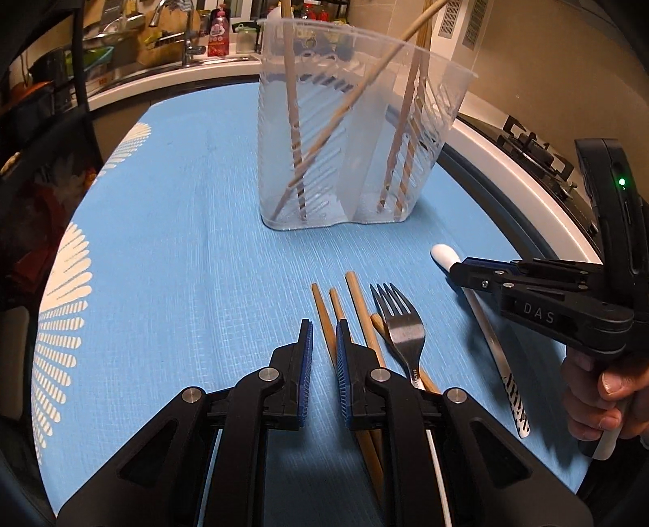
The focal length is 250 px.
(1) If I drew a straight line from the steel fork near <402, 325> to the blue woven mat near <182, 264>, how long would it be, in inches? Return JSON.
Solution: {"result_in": 6.1}
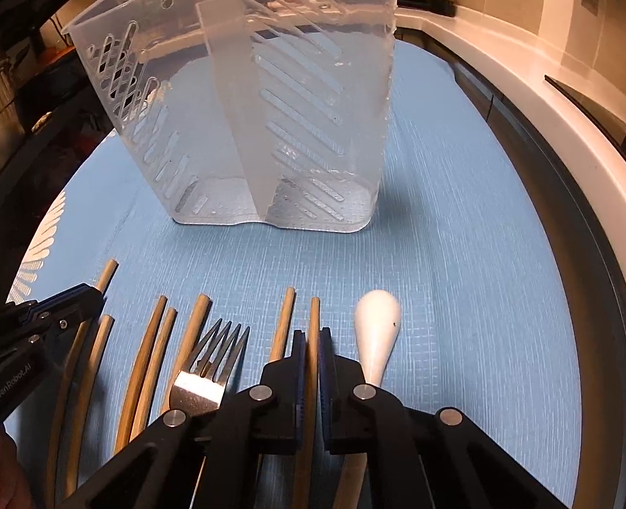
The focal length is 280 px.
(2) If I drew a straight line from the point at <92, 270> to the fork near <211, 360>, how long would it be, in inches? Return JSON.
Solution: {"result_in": 5.1}
